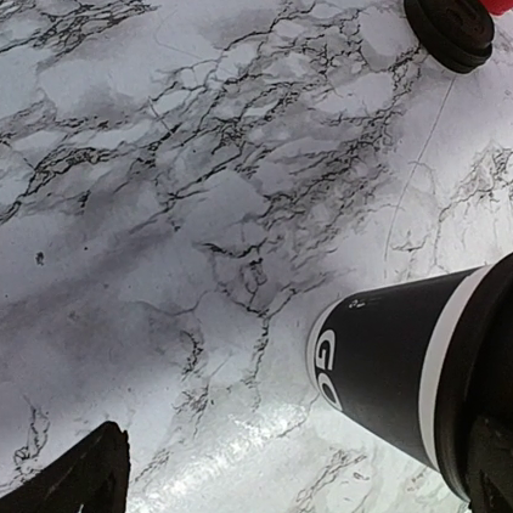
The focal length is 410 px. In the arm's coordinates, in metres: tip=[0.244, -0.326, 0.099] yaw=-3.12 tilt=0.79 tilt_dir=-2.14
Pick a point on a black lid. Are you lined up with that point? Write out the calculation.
Black lid: pixel (449, 20)
Spot straight below the gripper: (199, 391)
Offset right in the picture ≈ 0.175 m
Offset up in the picture ≈ 0.251 m
Picture right, in the arm's axes = (cos(yaw), sin(yaw)) = (cos(-3.12), sin(-3.12)) = (-1.000, -0.022)
Picture up, in the arm's axes = (-sin(yaw), cos(yaw)) = (0.022, -1.000)
Move = offset right * picture right + offset up * picture up = 0.175 * (-1.000, -0.022) + 0.251 * (0.022, -1.000) = (-0.169, -0.255) m
Target = tip + move = (0.244, -0.326) + (-0.169, -0.255) = (0.075, -0.581) m
Length of the move = sqrt((-0.169)^2 + (-0.255)^2) = 0.306 m
Lined up (within 0.02 m)? 0.306 >= 0.02, so no
